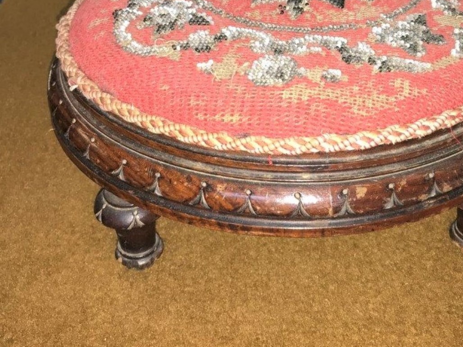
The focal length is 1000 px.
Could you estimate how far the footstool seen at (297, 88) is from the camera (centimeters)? About 62.0 cm.
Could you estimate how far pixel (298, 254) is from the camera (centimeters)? About 76.9 cm.
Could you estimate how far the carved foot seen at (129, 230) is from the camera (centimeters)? About 71.2 cm.
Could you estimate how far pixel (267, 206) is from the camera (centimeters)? About 62.2 cm.
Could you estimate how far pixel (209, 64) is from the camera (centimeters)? About 63.7 cm.
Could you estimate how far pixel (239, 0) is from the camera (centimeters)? About 70.8 cm.
